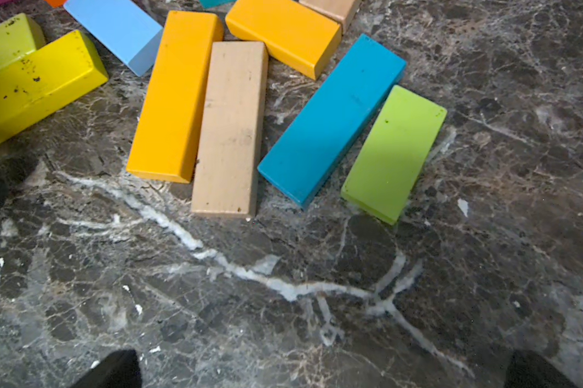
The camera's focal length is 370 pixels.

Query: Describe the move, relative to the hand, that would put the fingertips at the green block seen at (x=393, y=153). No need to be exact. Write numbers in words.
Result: thirty-five millimetres right, eight millimetres up, one hundred one millimetres forward
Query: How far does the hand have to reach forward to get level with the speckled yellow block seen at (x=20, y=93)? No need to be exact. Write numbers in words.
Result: one hundred thirty-five millimetres
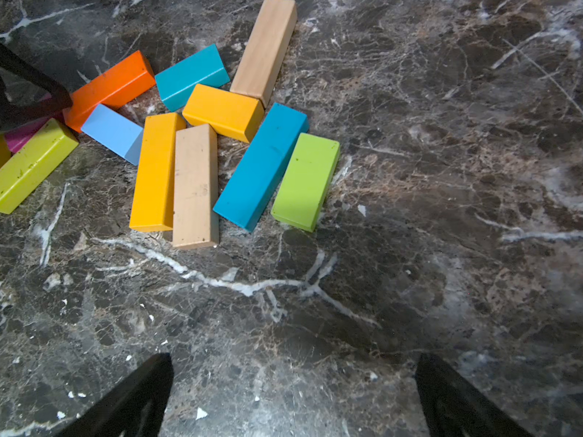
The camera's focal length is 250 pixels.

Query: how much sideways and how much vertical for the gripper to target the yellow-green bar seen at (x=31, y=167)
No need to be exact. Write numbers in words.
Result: two hundred thirty-six millimetres left, thirty-two millimetres up
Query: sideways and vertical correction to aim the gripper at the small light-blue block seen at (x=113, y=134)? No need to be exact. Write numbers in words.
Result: one hundred fifty-five millimetres left, fifty-eight millimetres up
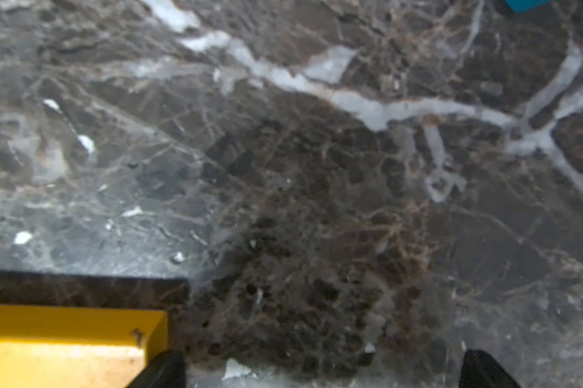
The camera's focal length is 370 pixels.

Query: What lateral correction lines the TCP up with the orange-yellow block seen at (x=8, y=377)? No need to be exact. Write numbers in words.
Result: seventy-three millimetres left
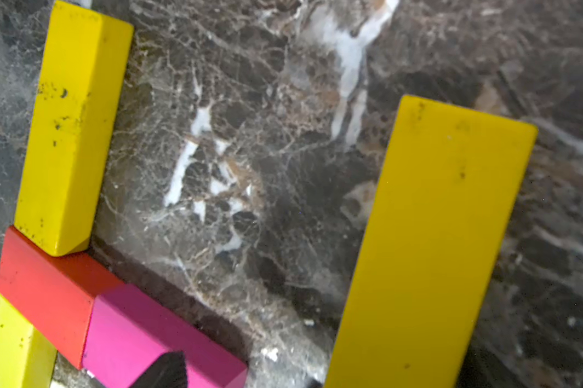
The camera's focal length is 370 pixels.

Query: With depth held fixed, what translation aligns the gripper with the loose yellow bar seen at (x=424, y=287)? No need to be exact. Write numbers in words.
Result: twenty-four millimetres right, twenty-three millimetres up
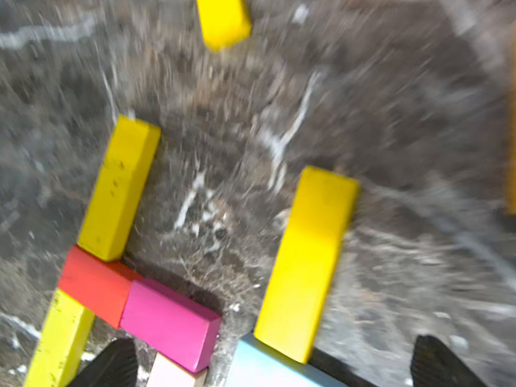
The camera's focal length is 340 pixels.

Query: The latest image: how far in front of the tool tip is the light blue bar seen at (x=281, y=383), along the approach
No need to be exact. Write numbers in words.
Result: forty-seven millimetres
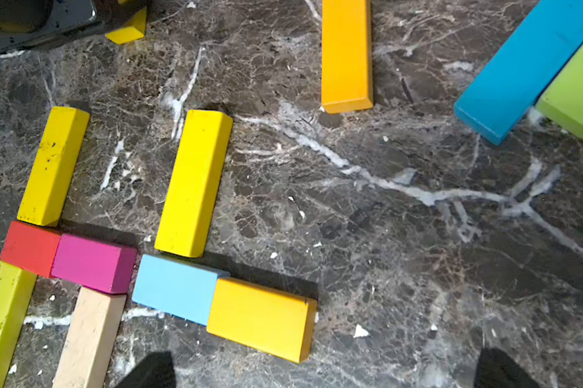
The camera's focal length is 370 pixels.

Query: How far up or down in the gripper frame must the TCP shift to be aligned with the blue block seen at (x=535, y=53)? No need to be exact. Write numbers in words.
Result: forty-eight millimetres up
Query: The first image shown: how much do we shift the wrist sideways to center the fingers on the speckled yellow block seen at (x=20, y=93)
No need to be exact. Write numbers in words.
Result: one hundred sixty-seven millimetres left
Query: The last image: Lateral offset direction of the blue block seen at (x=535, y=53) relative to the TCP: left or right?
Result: right
